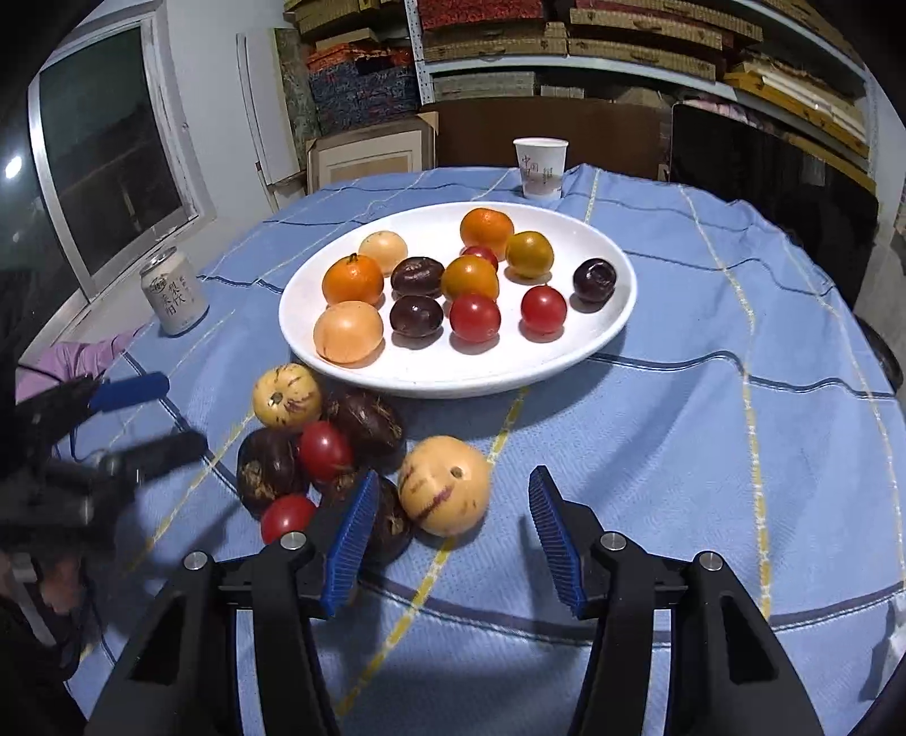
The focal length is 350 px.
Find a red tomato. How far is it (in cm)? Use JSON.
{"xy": [542, 307], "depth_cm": 19.7}
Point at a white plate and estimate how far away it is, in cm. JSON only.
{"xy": [432, 371], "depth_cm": 20.1}
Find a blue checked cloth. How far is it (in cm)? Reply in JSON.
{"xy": [737, 423], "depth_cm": 15.5}
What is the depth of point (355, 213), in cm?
45.6
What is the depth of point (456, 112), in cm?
101.2
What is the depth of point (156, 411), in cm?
22.2
